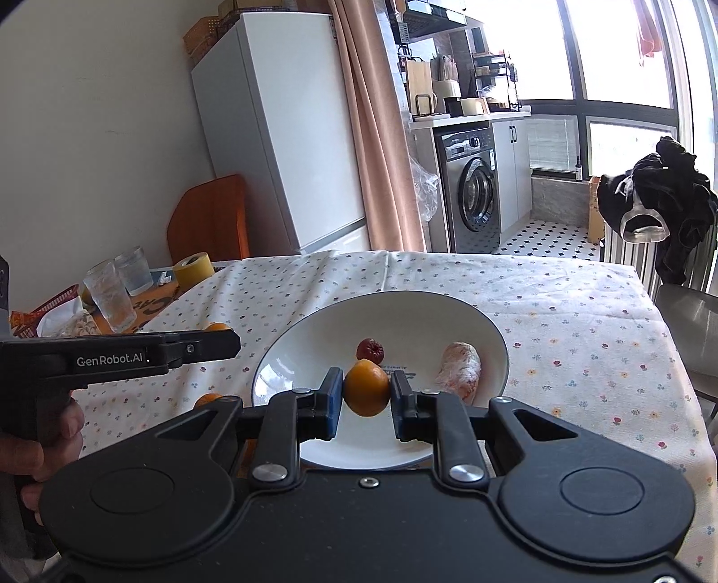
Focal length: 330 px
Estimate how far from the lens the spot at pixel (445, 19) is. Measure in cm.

149.1 centimetres

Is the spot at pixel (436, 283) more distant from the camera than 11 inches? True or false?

true

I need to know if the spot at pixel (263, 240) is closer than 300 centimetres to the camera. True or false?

true

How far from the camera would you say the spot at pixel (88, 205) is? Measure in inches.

37.7 inches

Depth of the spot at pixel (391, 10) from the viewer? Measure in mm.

1208 millimetres

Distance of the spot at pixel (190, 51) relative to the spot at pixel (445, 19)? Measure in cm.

148.2 centimetres

